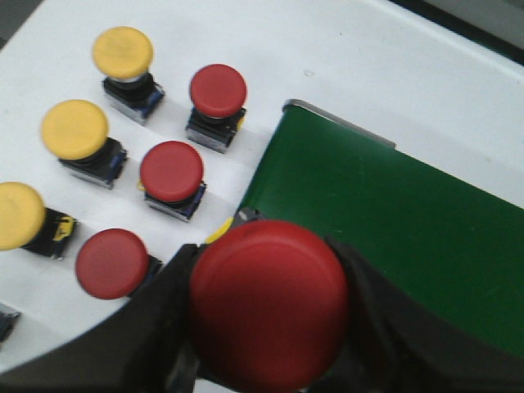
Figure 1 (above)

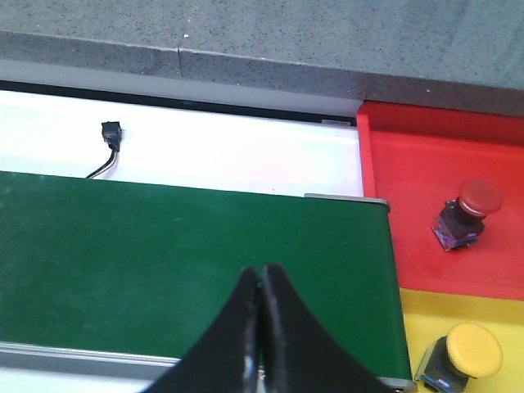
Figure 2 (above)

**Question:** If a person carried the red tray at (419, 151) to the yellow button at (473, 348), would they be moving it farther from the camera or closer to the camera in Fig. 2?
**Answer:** Closer.

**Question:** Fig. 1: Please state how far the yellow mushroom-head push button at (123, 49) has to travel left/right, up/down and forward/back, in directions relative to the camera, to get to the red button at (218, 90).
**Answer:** 0.061 m to the right; 0.026 m down; 0.002 m forward.

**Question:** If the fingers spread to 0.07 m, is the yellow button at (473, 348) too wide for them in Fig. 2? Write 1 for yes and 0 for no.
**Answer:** 0

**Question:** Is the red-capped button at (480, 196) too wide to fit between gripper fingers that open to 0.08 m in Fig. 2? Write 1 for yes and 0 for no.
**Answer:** 0

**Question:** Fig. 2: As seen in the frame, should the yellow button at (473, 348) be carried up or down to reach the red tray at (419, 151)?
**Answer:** Up.

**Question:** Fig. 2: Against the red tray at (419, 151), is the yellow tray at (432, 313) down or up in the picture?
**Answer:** Down.

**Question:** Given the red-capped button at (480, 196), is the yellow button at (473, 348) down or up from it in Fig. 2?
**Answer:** Down.

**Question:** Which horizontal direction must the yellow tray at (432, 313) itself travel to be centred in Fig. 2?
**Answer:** Left.

